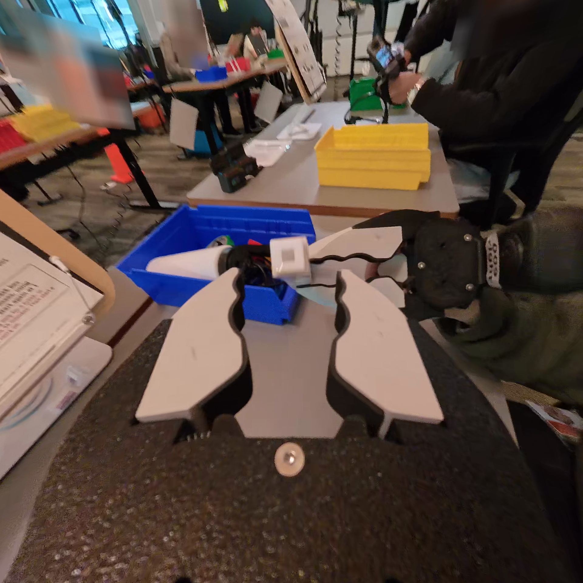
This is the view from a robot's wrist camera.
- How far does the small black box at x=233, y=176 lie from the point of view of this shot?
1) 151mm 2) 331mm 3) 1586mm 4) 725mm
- 4) 725mm
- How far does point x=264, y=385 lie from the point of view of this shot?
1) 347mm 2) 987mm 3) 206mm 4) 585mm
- 1) 347mm
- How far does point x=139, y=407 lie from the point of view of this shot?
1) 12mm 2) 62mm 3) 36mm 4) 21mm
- 2) 62mm
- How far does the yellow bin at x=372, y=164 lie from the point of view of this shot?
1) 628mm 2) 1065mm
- 1) 628mm
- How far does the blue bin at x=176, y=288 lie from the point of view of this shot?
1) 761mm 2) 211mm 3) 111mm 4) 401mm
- 4) 401mm
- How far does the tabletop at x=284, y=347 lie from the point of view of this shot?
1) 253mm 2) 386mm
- 2) 386mm
